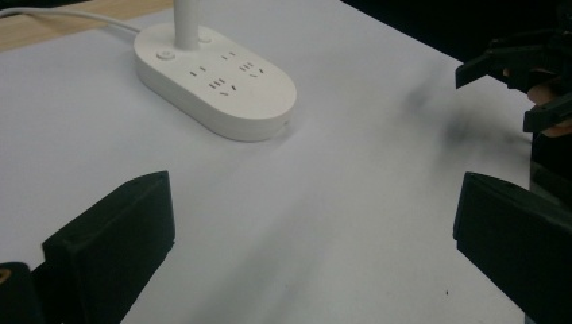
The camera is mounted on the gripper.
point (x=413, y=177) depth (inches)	11.9
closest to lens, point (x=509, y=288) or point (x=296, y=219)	point (x=509, y=288)
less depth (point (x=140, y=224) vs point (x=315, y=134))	point (x=140, y=224)
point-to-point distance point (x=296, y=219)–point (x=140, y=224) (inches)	6.9
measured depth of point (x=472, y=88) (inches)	18.0
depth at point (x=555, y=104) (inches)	9.4
